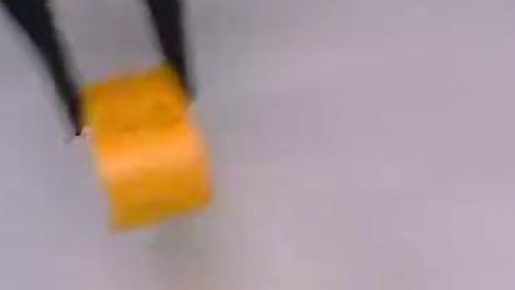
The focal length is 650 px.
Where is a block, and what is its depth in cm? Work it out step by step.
Pixel: (146, 149)
Endpoints: (94, 160), (200, 131)
Size in the image = √((200 - 94)² + (160 - 131)²) = 110 px
Physical size ≈ 3.2 cm
Depth = focal length × physical size / size in the image = 650 × 3.2 / 110 = 18.9 cm
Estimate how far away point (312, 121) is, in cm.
34.2
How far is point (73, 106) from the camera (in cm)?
20.5
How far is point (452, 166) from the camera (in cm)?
33.1
